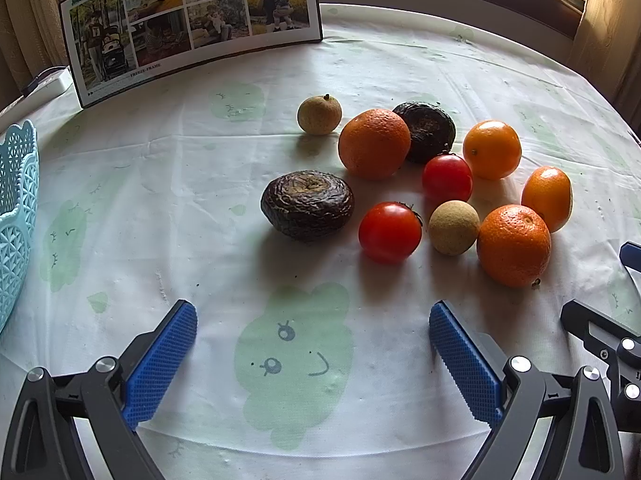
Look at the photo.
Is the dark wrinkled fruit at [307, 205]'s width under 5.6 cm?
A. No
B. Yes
B
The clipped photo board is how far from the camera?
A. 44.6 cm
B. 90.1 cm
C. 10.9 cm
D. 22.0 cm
D
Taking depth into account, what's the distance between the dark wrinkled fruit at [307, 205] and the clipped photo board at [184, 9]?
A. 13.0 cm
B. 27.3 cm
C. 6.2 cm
B
